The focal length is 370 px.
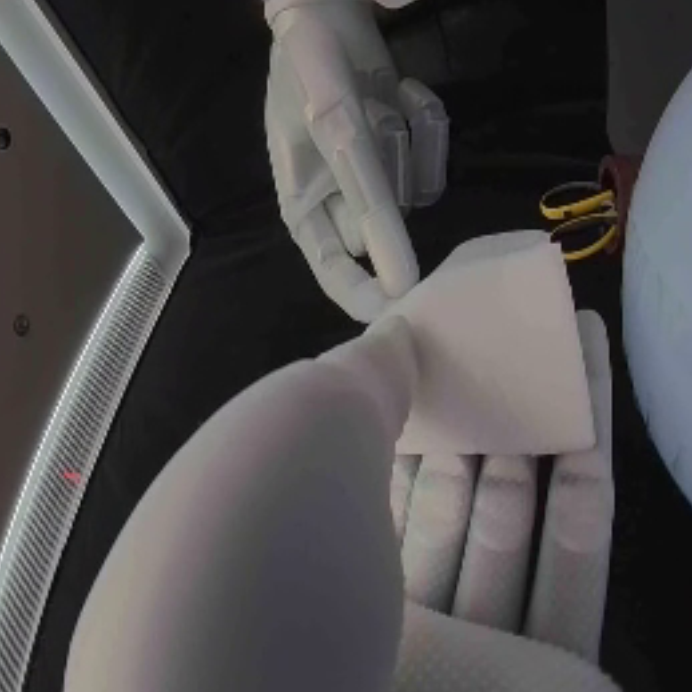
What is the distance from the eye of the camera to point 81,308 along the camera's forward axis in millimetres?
1102

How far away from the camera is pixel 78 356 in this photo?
3.560ft

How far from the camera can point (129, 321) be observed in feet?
4.045

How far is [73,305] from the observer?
3.532ft

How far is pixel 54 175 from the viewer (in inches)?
39.78

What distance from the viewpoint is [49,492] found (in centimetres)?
91.0

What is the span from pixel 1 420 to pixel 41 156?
76.2 centimetres

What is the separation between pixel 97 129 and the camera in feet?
3.689

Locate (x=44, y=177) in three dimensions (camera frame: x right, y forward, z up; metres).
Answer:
(-1.051, 0.979, 0.533)

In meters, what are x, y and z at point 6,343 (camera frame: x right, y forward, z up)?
(-1.107, 0.867, 0.055)

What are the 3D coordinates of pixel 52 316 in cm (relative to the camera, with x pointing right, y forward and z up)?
(-101.5, 100.9, 12.1)

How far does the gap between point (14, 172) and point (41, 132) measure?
16.0 centimetres

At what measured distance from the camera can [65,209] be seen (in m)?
1.051

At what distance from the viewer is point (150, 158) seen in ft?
4.306
